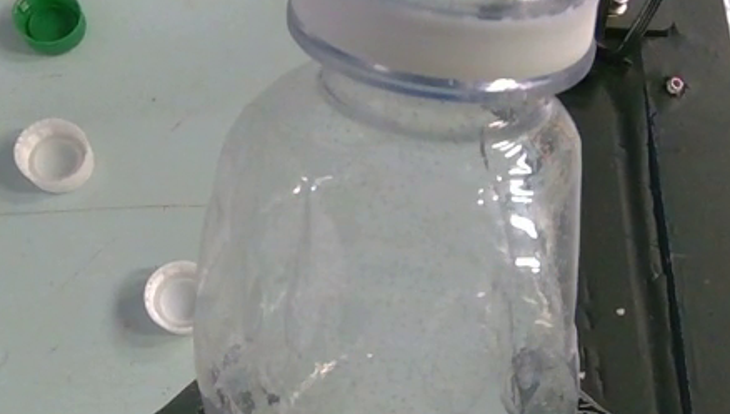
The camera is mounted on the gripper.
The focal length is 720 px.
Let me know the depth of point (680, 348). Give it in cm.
approx. 33.7cm

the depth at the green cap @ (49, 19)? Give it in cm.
approx. 35.6cm

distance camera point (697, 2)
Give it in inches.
approx. 16.0in

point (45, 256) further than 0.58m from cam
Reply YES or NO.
NO

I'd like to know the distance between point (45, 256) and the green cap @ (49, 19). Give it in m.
approx. 0.115m

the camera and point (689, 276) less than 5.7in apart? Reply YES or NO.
NO

